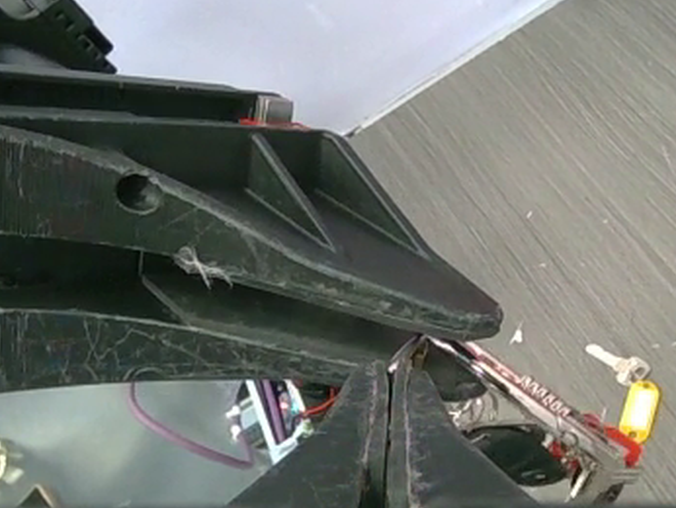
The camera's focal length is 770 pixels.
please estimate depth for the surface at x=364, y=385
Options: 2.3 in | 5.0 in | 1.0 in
5.0 in
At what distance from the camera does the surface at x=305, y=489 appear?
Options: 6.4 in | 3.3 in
3.3 in
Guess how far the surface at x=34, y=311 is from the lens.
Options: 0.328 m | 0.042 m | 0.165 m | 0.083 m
0.165 m
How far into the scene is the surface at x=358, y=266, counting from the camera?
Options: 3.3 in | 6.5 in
6.5 in
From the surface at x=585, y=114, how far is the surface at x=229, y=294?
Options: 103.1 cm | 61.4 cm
61.4 cm
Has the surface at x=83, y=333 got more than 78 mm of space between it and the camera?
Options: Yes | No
Yes
